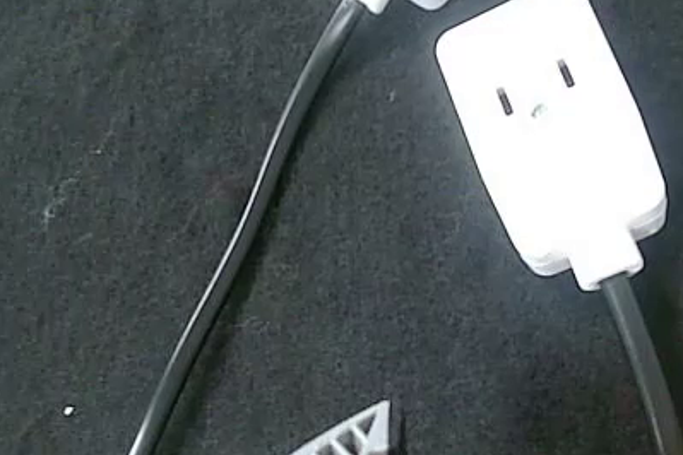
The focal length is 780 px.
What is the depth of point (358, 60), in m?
0.183
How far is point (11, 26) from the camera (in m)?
0.221
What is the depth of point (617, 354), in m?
0.151
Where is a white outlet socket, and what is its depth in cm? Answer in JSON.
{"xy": [553, 120], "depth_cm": 14.2}
